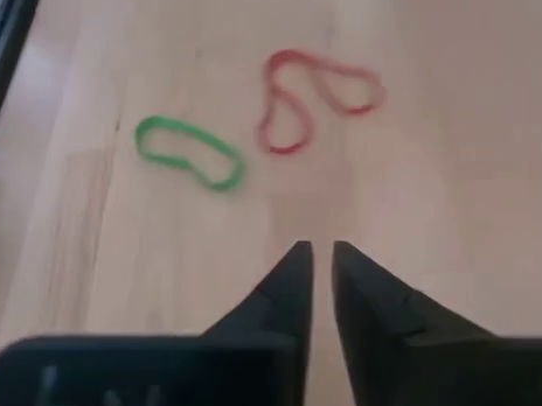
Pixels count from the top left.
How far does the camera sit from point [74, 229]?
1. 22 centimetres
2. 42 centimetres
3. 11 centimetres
1. 22 centimetres
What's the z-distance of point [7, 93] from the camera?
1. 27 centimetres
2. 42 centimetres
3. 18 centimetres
1. 27 centimetres
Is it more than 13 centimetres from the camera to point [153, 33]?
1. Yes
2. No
1. Yes
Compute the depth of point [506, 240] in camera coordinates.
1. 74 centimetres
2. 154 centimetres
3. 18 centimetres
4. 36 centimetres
3. 18 centimetres
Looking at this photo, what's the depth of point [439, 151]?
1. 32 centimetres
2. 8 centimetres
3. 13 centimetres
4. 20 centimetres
4. 20 centimetres
